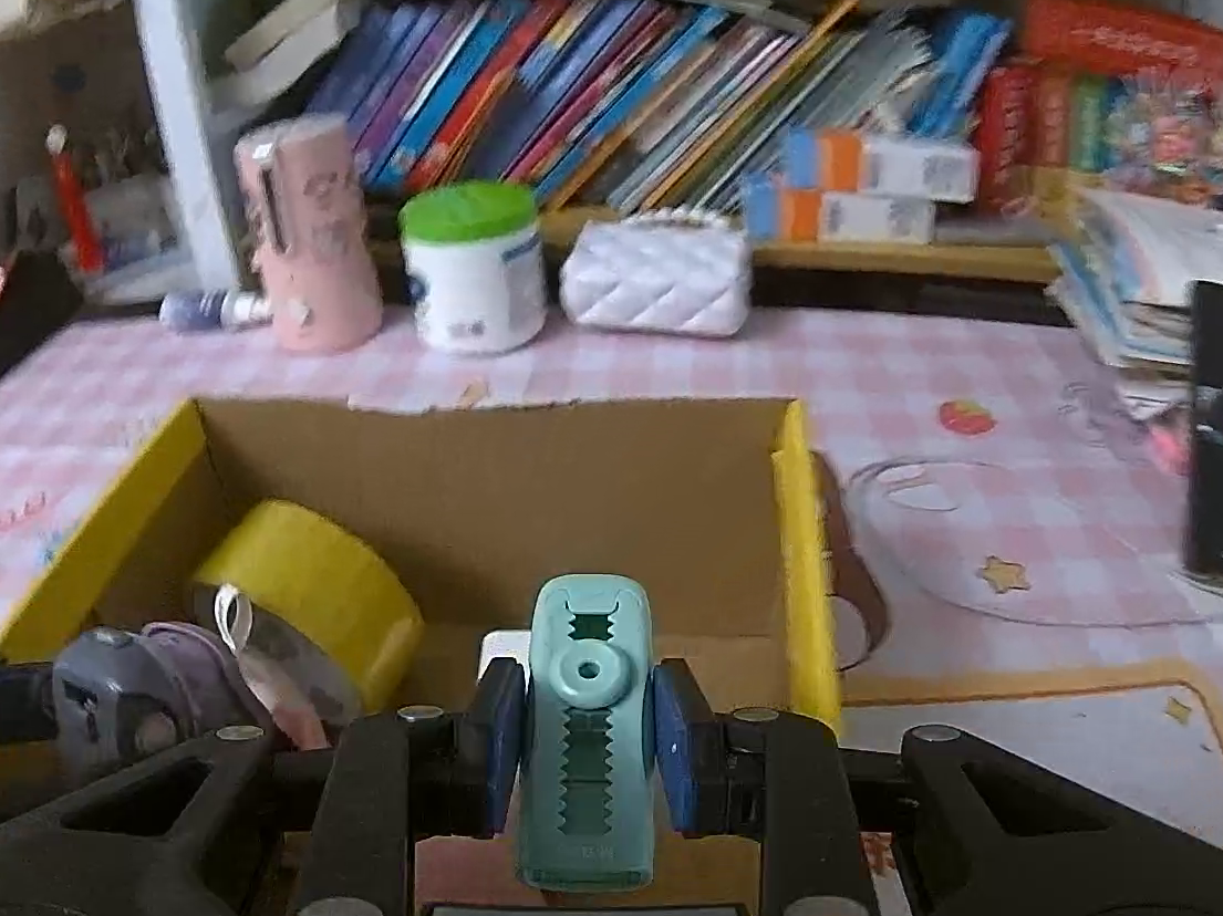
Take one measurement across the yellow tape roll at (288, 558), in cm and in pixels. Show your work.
True size ≈ 8.0 cm
Edge pixels: (235, 528), (409, 660)
Size in the image = √((409 - 235)² + (660 - 528)²) = 218 px
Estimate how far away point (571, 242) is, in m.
0.579
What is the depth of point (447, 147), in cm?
62.3
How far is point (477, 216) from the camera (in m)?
0.499
